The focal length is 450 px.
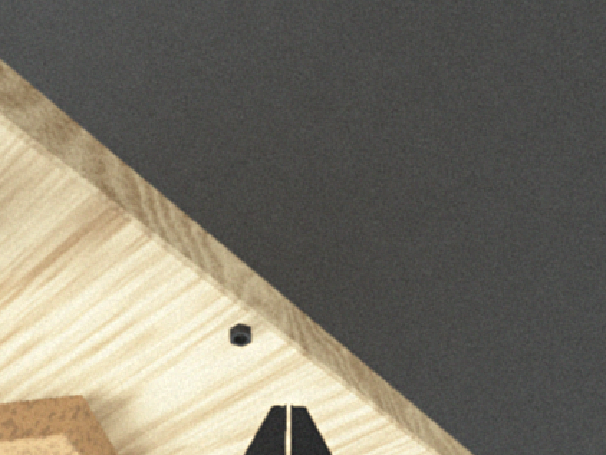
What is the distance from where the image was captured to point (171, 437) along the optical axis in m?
0.249

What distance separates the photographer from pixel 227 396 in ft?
0.761

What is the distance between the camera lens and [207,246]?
19.9cm

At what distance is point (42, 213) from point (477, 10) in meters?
0.816

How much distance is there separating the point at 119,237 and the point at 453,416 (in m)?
1.571

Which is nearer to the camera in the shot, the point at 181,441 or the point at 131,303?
the point at 131,303

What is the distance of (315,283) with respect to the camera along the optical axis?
1109mm

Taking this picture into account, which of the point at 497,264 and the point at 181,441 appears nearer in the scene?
the point at 181,441

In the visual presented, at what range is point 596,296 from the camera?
4.004ft

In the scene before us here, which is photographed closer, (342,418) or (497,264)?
(342,418)

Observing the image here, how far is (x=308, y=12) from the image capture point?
2.461 ft

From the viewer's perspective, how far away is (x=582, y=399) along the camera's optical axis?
1503 mm

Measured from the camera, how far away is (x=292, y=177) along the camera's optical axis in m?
0.931

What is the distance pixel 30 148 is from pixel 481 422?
169.1 centimetres

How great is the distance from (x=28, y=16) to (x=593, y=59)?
995 mm

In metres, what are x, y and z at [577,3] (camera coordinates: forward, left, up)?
(0.783, -0.472, 0.386)

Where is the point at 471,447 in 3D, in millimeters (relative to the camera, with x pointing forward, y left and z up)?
(1624, -592, -774)
